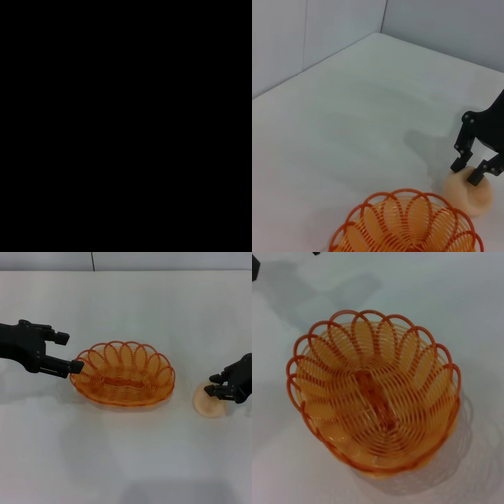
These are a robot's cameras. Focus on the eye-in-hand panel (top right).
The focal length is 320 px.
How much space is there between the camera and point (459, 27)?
83.7 cm

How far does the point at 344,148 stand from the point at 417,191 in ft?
0.484

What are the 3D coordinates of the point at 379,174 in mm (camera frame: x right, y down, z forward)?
(2, 66, 432)

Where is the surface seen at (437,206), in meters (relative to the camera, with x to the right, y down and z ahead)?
(0.064, 0.088, 0.352)

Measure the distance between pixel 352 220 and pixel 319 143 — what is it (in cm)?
16.8

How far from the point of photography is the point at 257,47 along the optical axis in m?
0.470

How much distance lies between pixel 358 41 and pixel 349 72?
0.178 metres

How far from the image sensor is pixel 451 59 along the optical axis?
845 millimetres

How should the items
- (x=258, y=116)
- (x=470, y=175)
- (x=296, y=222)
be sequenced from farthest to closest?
(x=258, y=116), (x=470, y=175), (x=296, y=222)

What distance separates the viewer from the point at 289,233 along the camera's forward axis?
0.331 metres

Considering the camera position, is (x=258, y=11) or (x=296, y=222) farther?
(x=258, y=11)

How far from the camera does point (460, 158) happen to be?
41.3cm

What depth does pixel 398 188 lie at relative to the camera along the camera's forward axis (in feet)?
1.373

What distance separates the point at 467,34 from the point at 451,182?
0.547 m

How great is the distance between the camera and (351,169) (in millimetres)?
428

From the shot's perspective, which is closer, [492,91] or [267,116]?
[267,116]

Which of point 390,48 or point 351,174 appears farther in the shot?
point 390,48

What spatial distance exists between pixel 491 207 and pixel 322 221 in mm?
224

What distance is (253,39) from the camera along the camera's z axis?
1.495 feet

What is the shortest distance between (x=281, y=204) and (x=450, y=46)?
0.664 meters

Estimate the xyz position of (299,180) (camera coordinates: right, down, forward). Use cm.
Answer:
(-9.8, 6.7, 39.2)

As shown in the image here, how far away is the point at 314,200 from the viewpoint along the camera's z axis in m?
0.372

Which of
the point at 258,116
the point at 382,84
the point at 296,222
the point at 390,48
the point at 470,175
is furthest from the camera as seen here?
the point at 390,48
